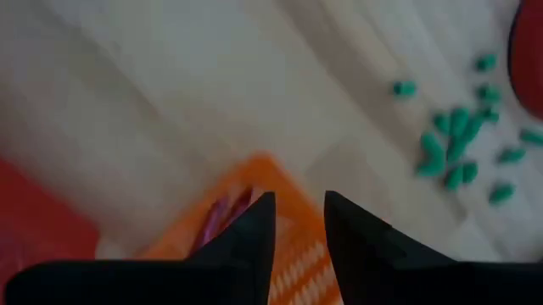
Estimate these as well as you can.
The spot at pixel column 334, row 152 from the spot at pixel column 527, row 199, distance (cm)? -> Around 21.7 cm
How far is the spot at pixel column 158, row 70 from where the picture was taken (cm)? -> Around 18.4 cm
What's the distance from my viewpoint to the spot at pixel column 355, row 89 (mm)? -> Around 215 mm
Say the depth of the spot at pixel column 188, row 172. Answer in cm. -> Around 20.0 cm
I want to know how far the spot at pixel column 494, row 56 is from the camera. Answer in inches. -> Around 9.2 in
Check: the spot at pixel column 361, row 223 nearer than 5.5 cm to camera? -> No
